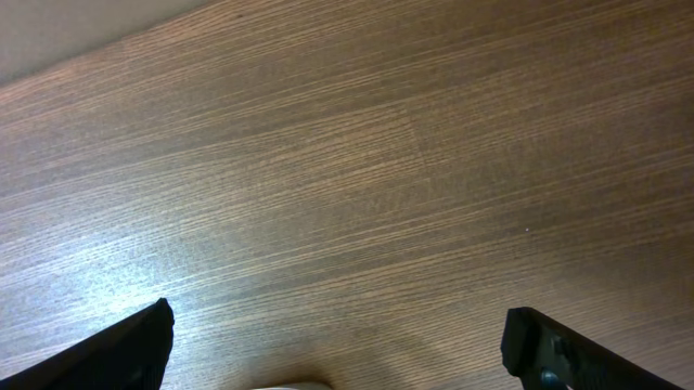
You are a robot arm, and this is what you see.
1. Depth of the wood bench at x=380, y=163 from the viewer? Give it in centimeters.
26.5 cm
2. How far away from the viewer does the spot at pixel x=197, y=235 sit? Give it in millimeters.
275 mm
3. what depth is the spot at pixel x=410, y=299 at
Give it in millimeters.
251 mm
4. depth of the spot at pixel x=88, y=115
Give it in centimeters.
30.0 cm
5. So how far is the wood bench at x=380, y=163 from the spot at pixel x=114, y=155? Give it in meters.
0.221 m
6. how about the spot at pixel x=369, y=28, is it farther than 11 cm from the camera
Yes
